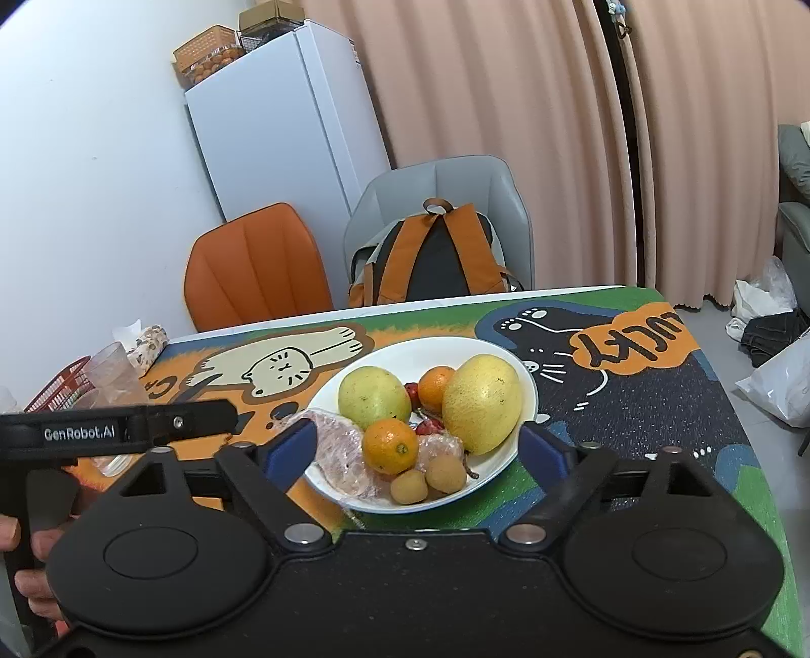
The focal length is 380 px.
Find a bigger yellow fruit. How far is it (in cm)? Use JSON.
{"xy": [481, 410], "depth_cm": 26.3}
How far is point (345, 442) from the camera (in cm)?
27.0
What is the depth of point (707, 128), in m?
1.020
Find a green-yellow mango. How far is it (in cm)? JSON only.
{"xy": [373, 398], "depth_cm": 29.8}
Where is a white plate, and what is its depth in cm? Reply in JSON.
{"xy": [400, 355], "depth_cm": 38.8}
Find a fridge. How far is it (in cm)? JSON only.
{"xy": [289, 152], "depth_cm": 104.5}
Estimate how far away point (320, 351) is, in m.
0.514
